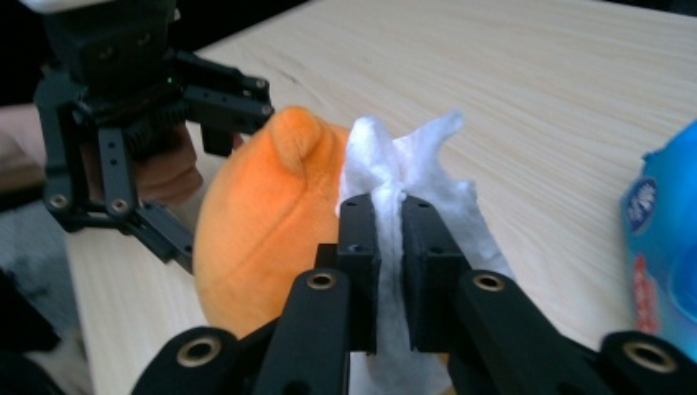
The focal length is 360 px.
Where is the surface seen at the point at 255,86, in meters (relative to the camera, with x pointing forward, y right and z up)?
(0.211, -0.055, 0.066)

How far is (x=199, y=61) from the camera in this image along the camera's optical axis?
207 millimetres

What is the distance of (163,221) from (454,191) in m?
0.12

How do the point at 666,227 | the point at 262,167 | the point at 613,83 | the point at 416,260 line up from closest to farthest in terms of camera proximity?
the point at 416,260 < the point at 262,167 < the point at 666,227 < the point at 613,83

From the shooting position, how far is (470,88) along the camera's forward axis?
343 millimetres

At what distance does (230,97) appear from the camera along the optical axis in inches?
8.08

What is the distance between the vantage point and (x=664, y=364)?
0.05 metres

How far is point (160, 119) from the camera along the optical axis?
0.20 meters

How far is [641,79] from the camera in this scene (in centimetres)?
31.0

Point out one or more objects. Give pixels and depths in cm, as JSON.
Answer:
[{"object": "wipe", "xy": [411, 155], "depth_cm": 13.2}, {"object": "plush", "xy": [263, 223], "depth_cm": 11.7}]

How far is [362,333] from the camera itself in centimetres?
7.6

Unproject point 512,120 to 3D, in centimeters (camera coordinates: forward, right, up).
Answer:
(30.2, 13.9, 6.5)

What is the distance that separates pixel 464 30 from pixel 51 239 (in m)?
1.53

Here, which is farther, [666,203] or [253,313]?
[666,203]

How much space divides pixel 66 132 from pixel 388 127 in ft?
0.76

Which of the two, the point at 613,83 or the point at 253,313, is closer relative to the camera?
the point at 253,313

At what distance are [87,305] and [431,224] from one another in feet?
0.87

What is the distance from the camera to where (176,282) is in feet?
0.81
